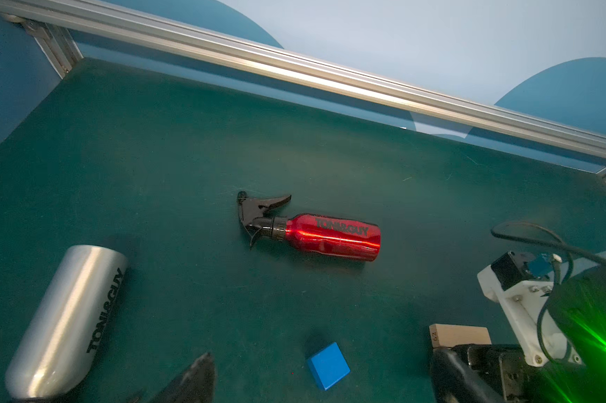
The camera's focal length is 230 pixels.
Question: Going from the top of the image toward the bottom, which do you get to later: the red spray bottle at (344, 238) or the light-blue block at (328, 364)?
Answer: the light-blue block

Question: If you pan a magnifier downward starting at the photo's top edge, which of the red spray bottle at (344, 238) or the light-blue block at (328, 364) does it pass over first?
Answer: the red spray bottle

